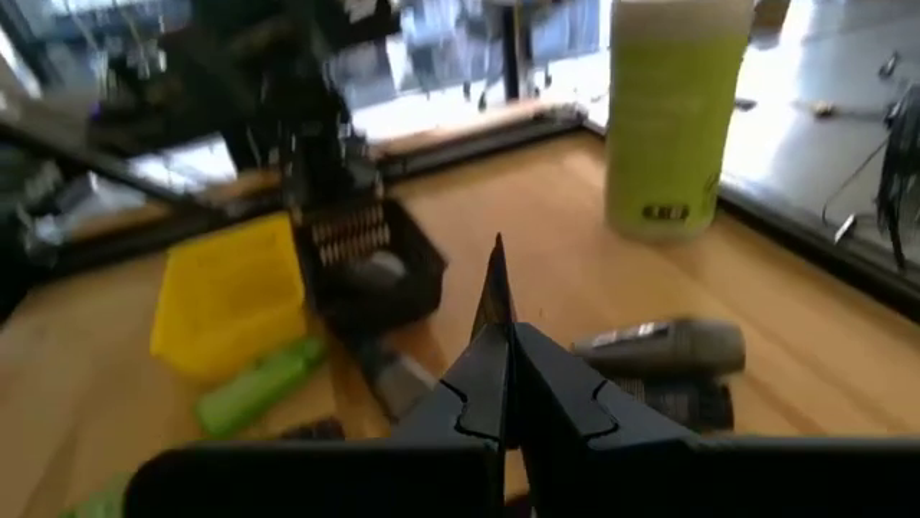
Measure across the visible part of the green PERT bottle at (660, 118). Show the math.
Actual size ≈ 9.4 cm
Edge pixels: (609, 116), (728, 121)
Size in pixels = √((728 - 609)² + (121 - 116)²) = 119 px
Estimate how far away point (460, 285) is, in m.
0.433
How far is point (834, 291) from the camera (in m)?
0.364
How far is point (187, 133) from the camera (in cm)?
33.0
